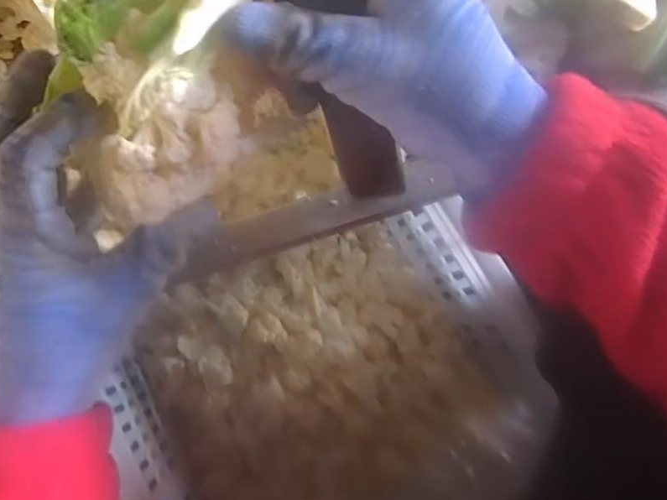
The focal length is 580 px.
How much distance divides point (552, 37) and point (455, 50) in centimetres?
15.5

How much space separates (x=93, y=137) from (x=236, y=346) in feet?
1.390

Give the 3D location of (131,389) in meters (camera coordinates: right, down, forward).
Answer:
(-0.201, 0.134, 0.574)

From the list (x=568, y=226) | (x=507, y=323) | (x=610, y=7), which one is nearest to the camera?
(x=568, y=226)

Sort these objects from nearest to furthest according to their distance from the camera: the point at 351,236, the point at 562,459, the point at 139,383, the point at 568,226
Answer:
1. the point at 568,226
2. the point at 562,459
3. the point at 139,383
4. the point at 351,236

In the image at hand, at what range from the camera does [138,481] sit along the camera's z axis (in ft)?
1.606

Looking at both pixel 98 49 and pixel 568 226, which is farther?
pixel 568 226

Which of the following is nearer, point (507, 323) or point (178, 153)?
point (178, 153)

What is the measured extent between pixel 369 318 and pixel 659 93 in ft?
1.221

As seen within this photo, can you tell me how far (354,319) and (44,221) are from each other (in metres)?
0.439

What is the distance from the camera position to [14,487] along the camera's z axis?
0.223 metres

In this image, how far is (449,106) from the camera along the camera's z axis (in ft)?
0.661

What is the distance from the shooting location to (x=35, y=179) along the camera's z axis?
0.685 feet

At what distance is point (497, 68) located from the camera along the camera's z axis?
203 millimetres

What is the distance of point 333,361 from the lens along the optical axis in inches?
23.40

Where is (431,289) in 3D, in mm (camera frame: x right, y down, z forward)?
(100, 38, 648)

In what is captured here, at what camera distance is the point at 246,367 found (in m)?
0.613

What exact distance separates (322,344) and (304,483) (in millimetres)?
135

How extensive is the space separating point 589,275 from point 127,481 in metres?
0.395

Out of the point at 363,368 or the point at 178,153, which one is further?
the point at 363,368

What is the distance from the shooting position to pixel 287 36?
0.644 ft

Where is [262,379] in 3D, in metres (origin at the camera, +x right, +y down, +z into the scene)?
(-0.078, 0.129, 0.615)

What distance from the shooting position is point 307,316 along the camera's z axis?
60.7cm
